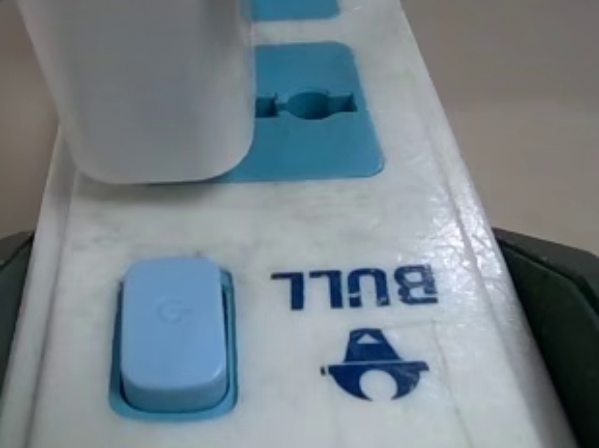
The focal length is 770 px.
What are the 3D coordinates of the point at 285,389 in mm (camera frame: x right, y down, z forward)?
(-2, 17, 81)

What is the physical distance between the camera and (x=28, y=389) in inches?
3.12

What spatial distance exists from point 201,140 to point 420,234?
30 millimetres

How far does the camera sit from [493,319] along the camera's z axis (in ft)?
0.292

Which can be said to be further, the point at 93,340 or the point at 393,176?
the point at 393,176

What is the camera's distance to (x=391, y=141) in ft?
0.367

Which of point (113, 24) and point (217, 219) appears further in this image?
point (217, 219)

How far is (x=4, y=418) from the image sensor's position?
0.076m

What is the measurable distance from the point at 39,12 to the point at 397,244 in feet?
0.166

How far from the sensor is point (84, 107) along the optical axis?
84mm

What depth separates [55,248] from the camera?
0.094 metres

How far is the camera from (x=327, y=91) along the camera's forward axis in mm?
120

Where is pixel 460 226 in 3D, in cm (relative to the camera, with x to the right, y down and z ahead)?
(2.0, 0.0, 10.0)

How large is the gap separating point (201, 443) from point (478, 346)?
3.2 centimetres

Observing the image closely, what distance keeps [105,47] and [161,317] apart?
1.17 inches

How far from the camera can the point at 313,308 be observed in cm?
9.0

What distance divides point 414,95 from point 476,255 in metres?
0.035

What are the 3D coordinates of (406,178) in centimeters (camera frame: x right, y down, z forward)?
(1.4, -0.6, 10.6)

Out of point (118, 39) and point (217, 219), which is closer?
point (118, 39)

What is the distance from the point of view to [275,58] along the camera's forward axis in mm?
126
